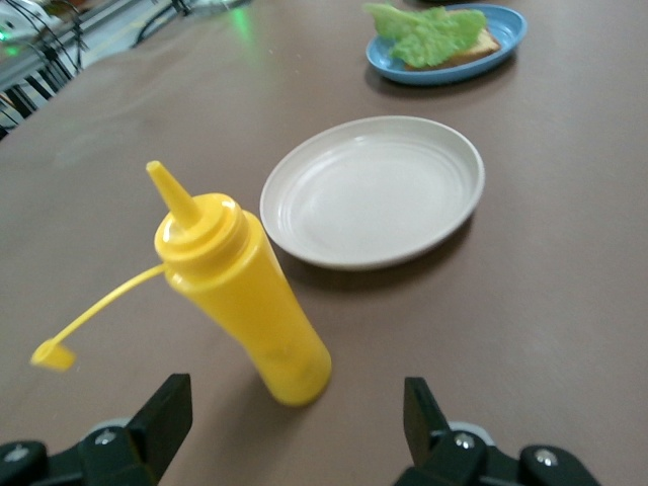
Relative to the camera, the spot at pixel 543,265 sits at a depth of 27.9 cm.
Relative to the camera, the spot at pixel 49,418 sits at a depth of 29.5 cm.
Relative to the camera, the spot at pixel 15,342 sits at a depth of 35.9 cm.
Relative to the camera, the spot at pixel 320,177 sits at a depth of 40.1 cm.
